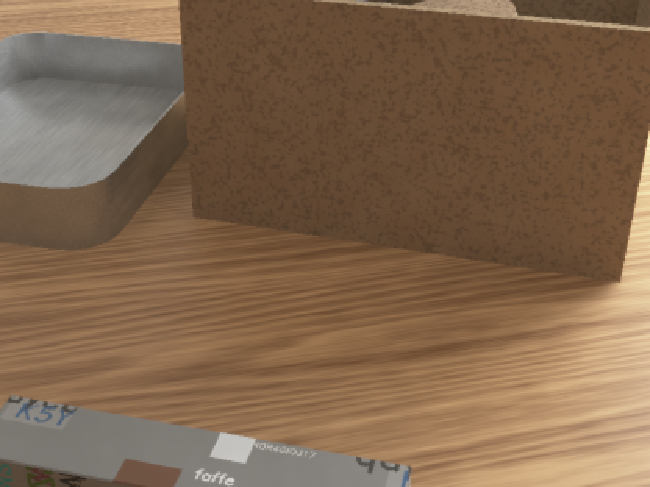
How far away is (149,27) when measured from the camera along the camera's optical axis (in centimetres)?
104.9

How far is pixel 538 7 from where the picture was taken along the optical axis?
2.427ft

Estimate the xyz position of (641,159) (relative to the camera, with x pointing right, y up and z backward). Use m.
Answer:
(0.192, 0.051, -0.580)

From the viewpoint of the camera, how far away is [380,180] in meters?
0.636

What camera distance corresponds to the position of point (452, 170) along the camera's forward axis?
0.618 m

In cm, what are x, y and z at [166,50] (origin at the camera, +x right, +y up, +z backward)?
(-14.6, 17.8, -87.0)

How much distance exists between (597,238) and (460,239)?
0.292 feet

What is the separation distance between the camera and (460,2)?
2.241 feet

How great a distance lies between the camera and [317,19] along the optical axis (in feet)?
1.933

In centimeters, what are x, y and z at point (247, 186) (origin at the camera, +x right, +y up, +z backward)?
(-5.4, 4.0, -66.7)

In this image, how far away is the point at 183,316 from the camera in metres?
0.590

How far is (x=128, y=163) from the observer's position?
26.46 inches

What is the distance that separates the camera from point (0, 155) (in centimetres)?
76.9
